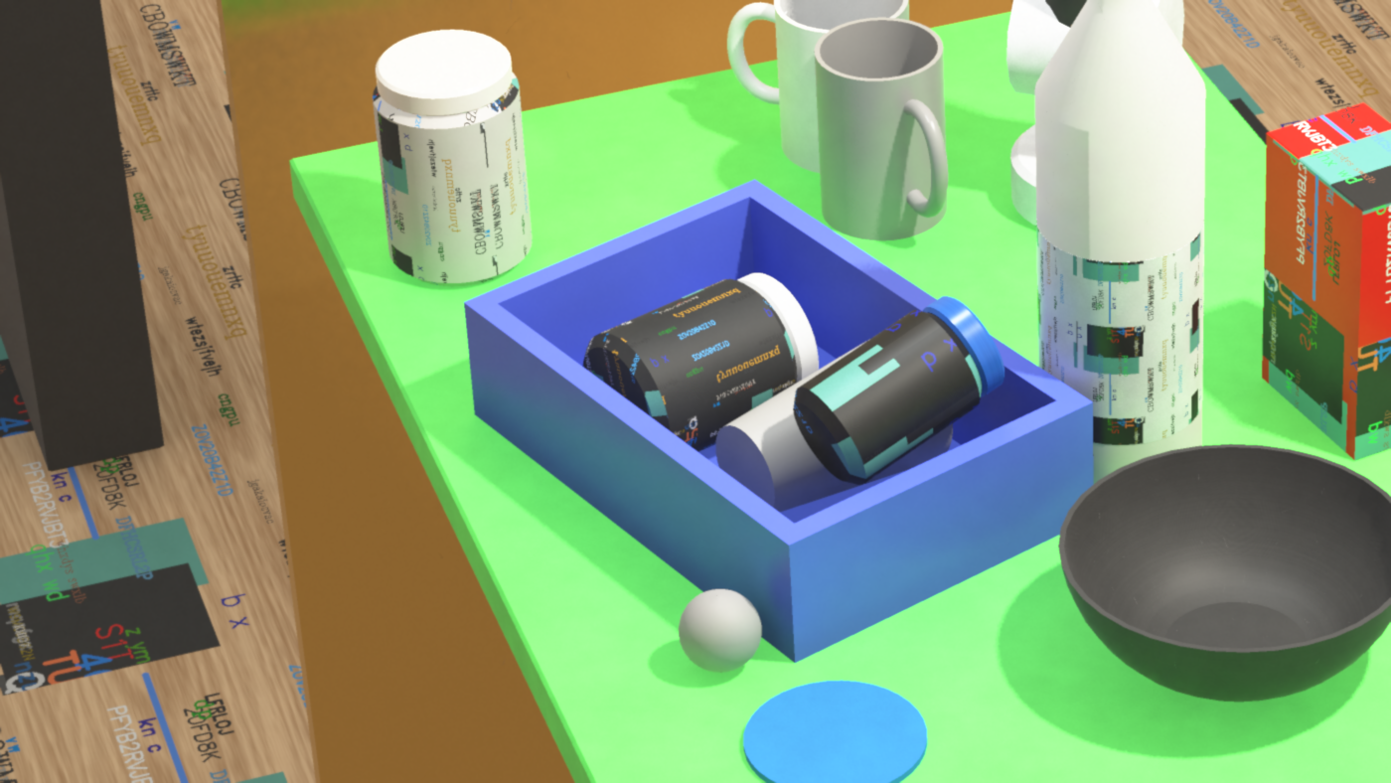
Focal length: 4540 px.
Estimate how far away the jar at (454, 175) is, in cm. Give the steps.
Physical size ≈ 14.8 cm
Endpoints: (439, 31), (466, 284)
Size in the image = √((466 - 439)² + (284 - 31)²) = 254 px
Distance from the camera = focal length × physical size / size in the image = 4540 × 14.8 / 254 = 264.5 cm
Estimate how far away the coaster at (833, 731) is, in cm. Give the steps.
Physical size ≈ 9.2 cm
Endpoints: (744, 731), (926, 731)
Size in the image = 926 - 744 = 182 px
Distance from the camera = focal length × physical size / size in the image = 4540 × 9.2 / 182 = 229.5 cm
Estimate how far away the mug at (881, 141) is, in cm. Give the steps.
Physical size ≈ 13.2 cm
Endpoints: (877, 18), (885, 240)
Size in the image = √((885 - 877)² + (240 - 18)²) = 222 px
Distance from the camera = focal length × physical size / size in the image = 4540 × 13.2 / 222 = 269.9 cm
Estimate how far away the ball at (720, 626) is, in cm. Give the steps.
Physical size ≈ 4.2 cm
Endpoints: (720, 589), (720, 672)
Size in the image = 672 - 589 = 83 px
Distance from the camera = focal length × physical size / size in the image = 4540 × 4.2 / 83 = 229.7 cm
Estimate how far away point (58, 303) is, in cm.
412.2
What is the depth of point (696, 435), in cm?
245.9
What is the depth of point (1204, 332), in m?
2.580
